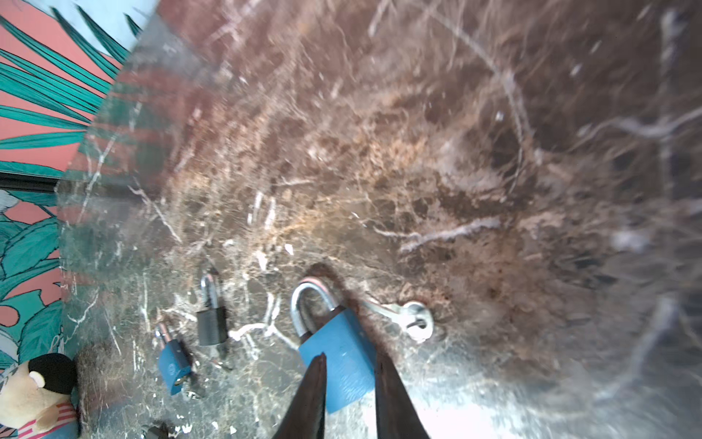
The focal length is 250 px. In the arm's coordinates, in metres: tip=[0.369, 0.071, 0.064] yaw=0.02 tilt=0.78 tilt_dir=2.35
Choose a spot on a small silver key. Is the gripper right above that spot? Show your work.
Small silver key: pixel (416, 323)
Spot straight below the gripper: (394, 331)
Gap right in the image ≈ 0.012 m
Gap up in the image ≈ 0.006 m
Image right, in the arm's axes = (cos(yaw), sin(yaw)) = (cos(0.02), sin(0.02)) = (1.000, 0.020)
Image up, in the arm's axes = (-sin(yaw), cos(yaw)) = (-0.020, 1.000)
Move = gap right · image right + gap up · image up = 0.012 · (1.000, 0.020) + 0.006 · (-0.020, 1.000) = (0.012, 0.006) m
Target = tip + move = (0.369, 0.071) + (0.012, 0.006) = (0.381, 0.077) m
Length of the move = √(0.012² + 0.006²) = 0.013 m
Lined up (within 0.02 m)? 0.013 < 0.02, so yes
